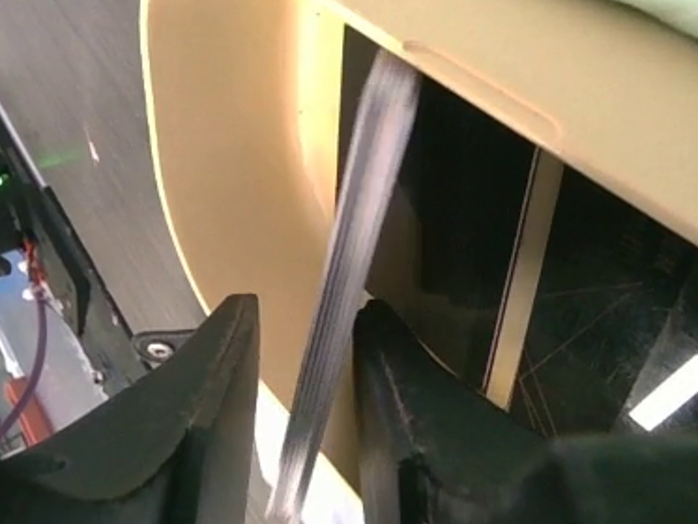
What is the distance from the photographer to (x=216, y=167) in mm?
194

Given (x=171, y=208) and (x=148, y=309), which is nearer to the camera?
(x=171, y=208)

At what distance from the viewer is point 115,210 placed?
388mm

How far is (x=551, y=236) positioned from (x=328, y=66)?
0.229ft

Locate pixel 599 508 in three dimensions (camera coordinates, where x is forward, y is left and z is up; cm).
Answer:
(3.4, -1.0, -1.0)

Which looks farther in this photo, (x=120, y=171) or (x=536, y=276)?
(x=120, y=171)

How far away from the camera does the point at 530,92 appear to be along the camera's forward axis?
94 mm

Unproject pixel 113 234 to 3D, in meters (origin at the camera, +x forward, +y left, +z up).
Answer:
(0.409, 0.121, 0.014)

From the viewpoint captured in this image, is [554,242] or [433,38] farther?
[554,242]

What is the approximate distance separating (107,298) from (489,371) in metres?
0.344

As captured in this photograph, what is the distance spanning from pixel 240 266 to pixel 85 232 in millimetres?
286

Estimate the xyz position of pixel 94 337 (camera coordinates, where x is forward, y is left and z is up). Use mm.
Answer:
(518, 164, -48)

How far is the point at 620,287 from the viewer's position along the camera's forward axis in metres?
0.131

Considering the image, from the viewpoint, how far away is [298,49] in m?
0.183

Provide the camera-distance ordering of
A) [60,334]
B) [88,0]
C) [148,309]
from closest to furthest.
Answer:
[88,0] → [148,309] → [60,334]

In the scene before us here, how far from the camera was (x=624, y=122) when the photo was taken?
3.57 inches

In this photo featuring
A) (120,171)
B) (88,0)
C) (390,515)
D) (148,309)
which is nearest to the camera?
(390,515)

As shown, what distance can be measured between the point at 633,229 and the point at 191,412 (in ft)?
0.239

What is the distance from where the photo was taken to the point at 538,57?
0.334 feet

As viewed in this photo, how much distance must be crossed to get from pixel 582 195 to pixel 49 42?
0.323 meters

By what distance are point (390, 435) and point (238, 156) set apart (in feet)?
0.395

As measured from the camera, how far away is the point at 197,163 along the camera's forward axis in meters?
0.191

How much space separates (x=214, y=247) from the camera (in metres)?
0.198
